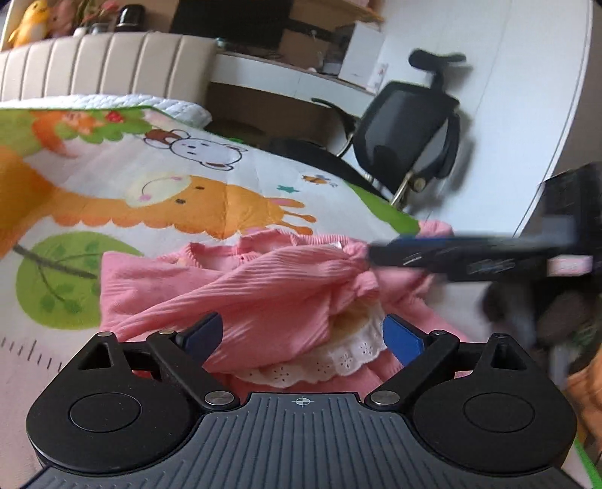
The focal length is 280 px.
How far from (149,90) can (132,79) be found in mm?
121

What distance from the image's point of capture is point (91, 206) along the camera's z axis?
295mm

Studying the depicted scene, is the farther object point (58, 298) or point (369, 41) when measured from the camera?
point (369, 41)

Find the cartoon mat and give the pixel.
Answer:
(210, 181)

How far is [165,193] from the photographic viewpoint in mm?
377

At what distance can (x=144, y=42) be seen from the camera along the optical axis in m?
0.926

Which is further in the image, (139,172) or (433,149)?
(433,149)

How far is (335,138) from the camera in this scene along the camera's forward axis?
168.5 centimetres

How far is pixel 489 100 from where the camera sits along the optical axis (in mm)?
749

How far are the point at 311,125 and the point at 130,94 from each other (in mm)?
1189

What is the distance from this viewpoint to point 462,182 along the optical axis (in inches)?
35.44

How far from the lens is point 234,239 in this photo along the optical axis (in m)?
0.336

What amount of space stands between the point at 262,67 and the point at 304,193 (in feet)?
3.450

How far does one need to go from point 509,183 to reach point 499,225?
142 mm

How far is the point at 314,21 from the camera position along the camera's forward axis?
1.445 metres

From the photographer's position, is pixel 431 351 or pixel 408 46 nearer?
pixel 431 351

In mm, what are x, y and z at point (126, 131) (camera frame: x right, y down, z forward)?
(-366, -251, 477)

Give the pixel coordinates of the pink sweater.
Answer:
[240, 285]

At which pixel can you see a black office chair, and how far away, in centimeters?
[409, 135], 94.4 centimeters

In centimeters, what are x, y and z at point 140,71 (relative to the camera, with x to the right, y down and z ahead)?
(-77.0, -85.5, 99.4)
